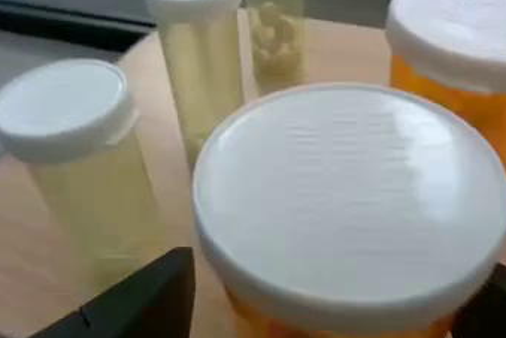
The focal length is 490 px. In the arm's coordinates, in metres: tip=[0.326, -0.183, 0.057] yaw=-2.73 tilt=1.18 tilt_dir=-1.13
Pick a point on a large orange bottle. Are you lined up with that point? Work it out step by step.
Large orange bottle: at (353, 210)
Spot straight below the gripper: (330, 274)
Offset right in the image ≈ 0.003 m
Offset up in the image ≈ -0.013 m (measured parallel to the ground, though from here the point appears above the landing spot)
Image right, in the arm's axes = (cos(yaw), sin(yaw)) = (cos(-2.73), sin(-2.73)) = (-0.916, -0.400)
Image up, in the arm's axes = (-sin(yaw), cos(yaw)) = (0.400, -0.916)
Move = offset right · image right + offset up · image up = 0.003 · (-0.916, -0.400) + (-0.013) · (0.400, -0.916) = (-0.008, 0.011) m
New position = tip + move = (0.326, -0.183) + (-0.008, 0.011) = (0.318, -0.172) m
Length of the move = √((-0.008)² + 0.011²) = 0.014 m
Lined up (within 0.02 m)? 0.014 < 0.02, so yes
